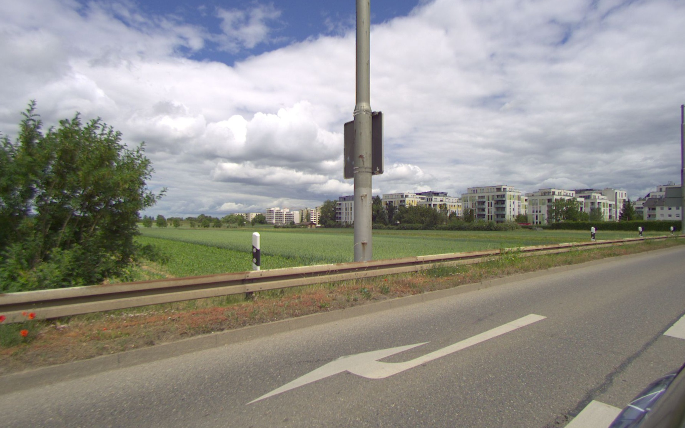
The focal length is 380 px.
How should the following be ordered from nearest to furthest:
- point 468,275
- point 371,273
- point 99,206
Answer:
point 99,206
point 371,273
point 468,275

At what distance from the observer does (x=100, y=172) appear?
4.24 m

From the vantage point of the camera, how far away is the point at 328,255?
23.2 metres

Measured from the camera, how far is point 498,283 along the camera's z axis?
28.3ft

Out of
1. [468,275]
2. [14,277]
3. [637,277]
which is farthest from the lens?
[637,277]

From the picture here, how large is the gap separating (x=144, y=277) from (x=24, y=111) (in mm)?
14681

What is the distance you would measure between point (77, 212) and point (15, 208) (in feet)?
2.21

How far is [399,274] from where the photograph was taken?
7800 millimetres

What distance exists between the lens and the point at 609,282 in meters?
9.24

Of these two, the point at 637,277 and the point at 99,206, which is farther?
the point at 637,277

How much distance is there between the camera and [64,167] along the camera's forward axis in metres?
4.56

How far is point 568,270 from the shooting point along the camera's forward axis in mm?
11326

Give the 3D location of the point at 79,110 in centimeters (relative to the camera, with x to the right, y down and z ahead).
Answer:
(-297, -112, 423)

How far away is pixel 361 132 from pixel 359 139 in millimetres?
140

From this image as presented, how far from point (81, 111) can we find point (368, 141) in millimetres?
4931

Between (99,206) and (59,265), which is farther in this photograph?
(99,206)

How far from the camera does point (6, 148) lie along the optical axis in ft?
15.0

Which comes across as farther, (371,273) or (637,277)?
(637,277)

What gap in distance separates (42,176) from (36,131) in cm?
57

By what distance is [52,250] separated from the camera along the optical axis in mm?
4705

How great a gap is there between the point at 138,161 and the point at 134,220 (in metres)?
0.92

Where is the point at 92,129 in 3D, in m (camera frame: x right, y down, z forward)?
(-2.97, -0.96, 4.46)

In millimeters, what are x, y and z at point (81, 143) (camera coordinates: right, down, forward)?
(-3050, -795, 4393)
